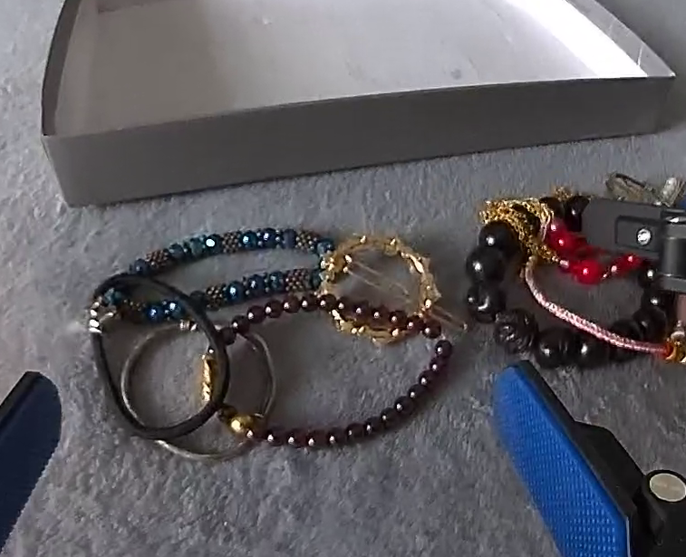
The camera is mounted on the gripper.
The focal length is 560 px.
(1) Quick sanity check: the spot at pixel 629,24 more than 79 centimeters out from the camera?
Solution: No.
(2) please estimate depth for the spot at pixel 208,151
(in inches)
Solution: Around 7.6 inches.
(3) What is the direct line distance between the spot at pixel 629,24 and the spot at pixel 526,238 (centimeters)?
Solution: Around 28.4 centimeters.
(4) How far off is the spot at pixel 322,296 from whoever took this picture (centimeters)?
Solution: Around 17.3 centimeters.
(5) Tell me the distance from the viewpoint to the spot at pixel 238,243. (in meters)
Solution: Around 0.193 meters.
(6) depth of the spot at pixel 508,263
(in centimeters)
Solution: Around 19.6 centimeters.
